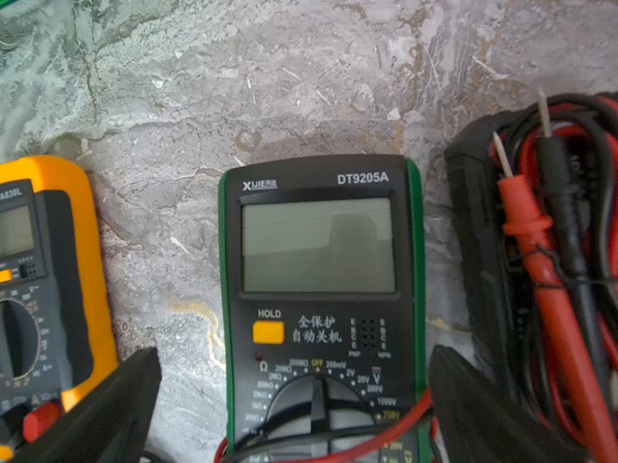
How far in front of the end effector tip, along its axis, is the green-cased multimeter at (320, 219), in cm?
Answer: 4.5
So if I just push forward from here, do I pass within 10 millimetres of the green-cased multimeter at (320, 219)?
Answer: no
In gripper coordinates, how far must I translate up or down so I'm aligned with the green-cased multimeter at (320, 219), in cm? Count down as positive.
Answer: -2.5
